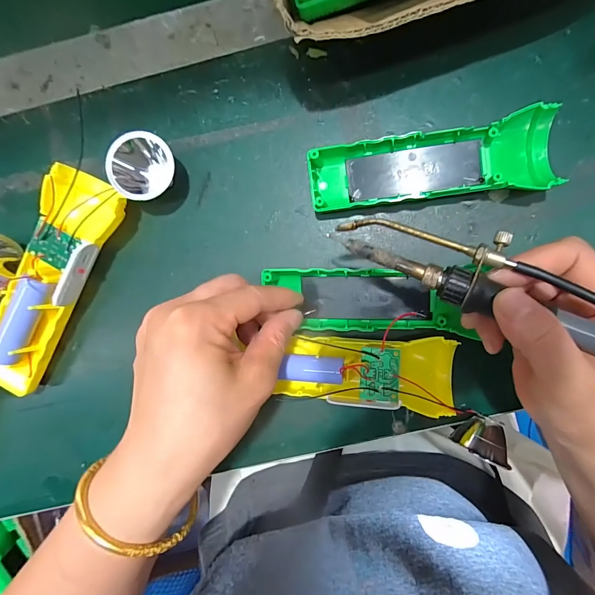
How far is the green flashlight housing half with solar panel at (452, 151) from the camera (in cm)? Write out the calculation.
Edge pixels: (307, 170), (548, 145)
True size ≈ 16.8 cm
Apparent size = √((548 − 307)² + (170 − 145)²) = 242 px
Focal length ≈ 340 px
Distance from the camera = focal length × true size ÷ apparent size = 340 × 16.8 ÷ 242 = 23.6 cm
